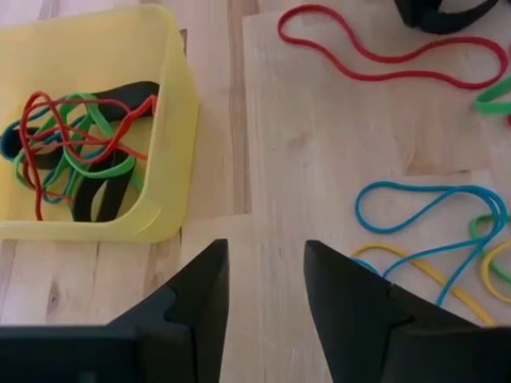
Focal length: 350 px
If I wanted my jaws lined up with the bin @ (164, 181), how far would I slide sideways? 1.8 inches left.
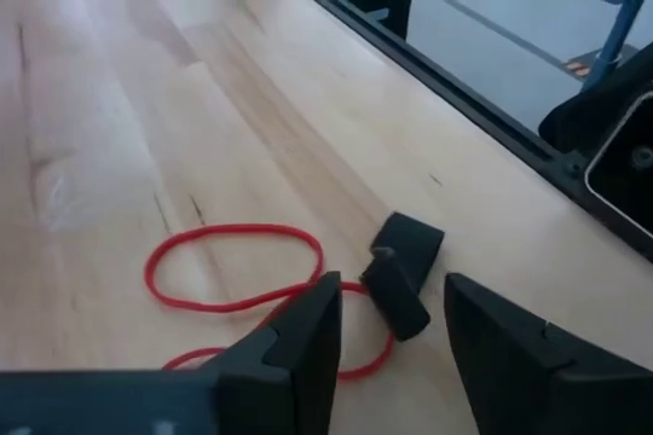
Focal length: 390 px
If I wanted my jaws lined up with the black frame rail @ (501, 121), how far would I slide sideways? 2.4 inches right.
